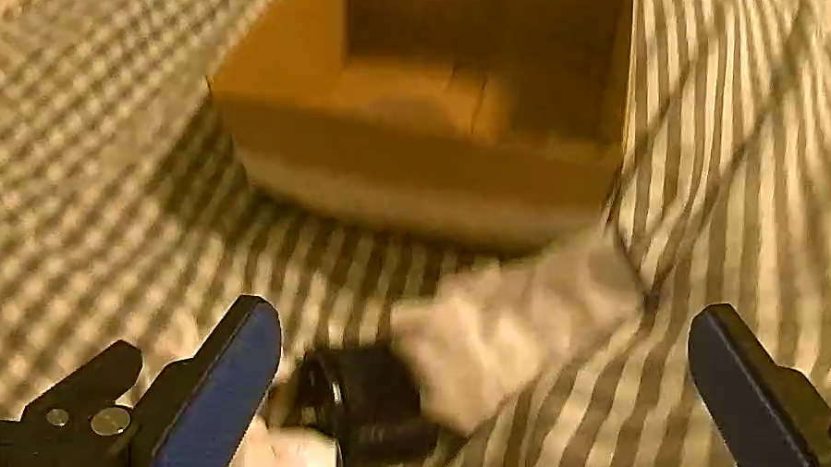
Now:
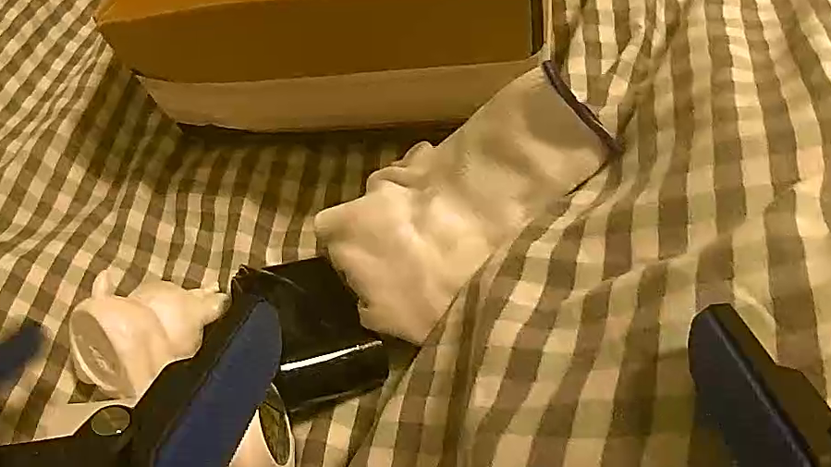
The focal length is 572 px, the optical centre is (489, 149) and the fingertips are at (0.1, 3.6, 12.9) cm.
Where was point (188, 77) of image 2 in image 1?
[281, 156]
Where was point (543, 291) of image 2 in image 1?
[586, 412]
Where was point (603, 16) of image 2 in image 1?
[655, 173]
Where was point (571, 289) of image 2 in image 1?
[609, 413]
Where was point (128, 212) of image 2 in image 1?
[201, 259]
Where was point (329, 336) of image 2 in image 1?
[386, 413]
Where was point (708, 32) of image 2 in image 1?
[744, 214]
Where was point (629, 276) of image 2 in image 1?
[657, 413]
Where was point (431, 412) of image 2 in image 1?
out of view
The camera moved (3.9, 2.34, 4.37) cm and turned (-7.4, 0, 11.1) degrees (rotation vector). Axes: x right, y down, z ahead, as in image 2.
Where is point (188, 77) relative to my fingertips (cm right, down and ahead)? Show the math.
Same point in image 1: (281, 156)
Lens distortion: too large to triangulate
Depth by eye ≈ 25.4 cm
Right of the camera ≈ -15.0 cm
Down from the camera ≈ -3.6 cm
From the fingertips = (right, down, depth) − fingertips = (-15.0, -3.6, 25.4) − (0.1, 3.6, 12.9) = (-15.1, -7.2, 12.5) cm
Between the fingers? no
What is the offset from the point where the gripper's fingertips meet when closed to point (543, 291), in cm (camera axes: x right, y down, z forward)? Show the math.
Same point in image 1: (586, 412)
Lens distortion: too large to triangulate
Depth by eye ≈ 17.9 cm
Right of the camera ≈ 1.8 cm
Down from the camera ≈ 4.6 cm
From the fingertips = (right, down, depth) − fingertips = (1.8, 4.6, 17.9) − (0.1, 3.6, 12.9) = (1.7, 1.0, 5.0) cm
Between the fingers? no
